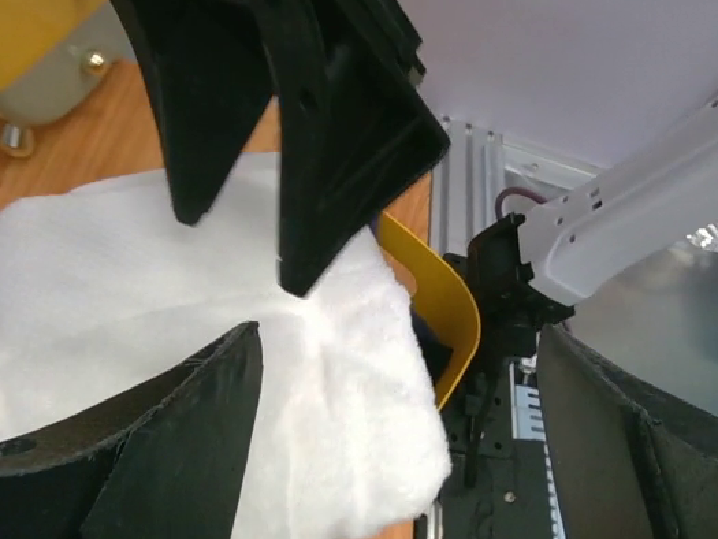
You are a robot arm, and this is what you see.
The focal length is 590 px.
In this image, the depth of the spot at [264, 483] is roughly 0.26 meters.
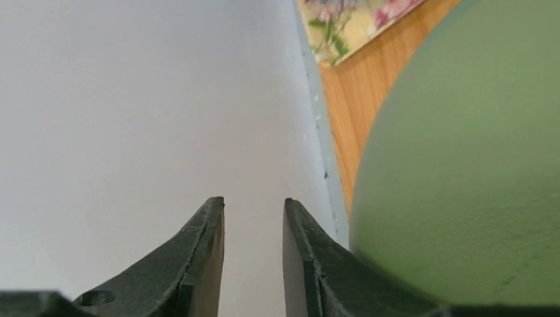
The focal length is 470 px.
In this image, the depth of the spot at [277, 66] is roughly 0.46 meters.
